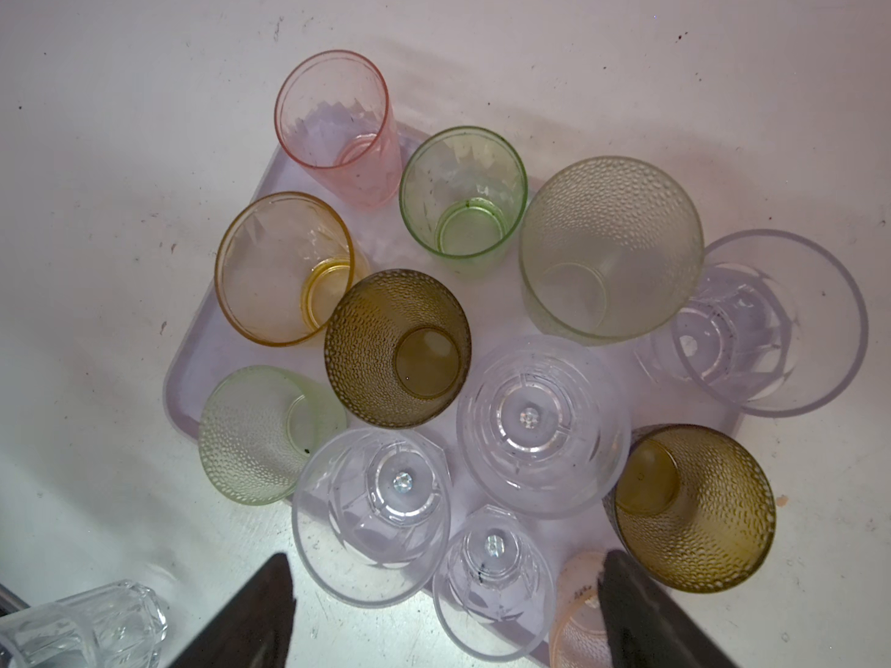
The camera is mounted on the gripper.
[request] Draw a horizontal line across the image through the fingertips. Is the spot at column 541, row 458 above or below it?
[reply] above
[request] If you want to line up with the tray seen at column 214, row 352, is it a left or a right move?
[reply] left
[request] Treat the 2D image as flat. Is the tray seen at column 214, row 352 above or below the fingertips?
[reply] above
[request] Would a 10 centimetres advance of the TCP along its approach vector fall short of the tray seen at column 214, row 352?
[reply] yes
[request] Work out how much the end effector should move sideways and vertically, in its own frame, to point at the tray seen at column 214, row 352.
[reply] left: 19.0 centimetres, down: 6.9 centimetres
